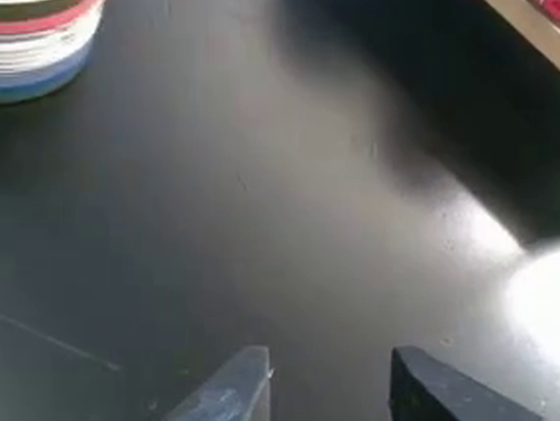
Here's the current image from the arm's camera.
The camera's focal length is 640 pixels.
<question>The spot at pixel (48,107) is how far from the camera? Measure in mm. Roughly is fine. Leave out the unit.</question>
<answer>218</answer>
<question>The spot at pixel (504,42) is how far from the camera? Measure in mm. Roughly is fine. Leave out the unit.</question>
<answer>344</answer>
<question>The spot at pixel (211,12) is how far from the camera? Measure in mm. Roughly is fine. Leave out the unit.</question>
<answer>276</answer>
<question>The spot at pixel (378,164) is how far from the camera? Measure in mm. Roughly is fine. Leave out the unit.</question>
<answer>257</answer>
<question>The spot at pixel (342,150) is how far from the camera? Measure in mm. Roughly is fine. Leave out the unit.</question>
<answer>255</answer>
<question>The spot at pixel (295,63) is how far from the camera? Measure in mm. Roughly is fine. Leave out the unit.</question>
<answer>276</answer>
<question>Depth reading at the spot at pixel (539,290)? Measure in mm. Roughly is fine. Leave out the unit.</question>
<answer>248</answer>
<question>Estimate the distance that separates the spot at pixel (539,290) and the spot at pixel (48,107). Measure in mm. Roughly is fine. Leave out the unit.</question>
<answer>193</answer>
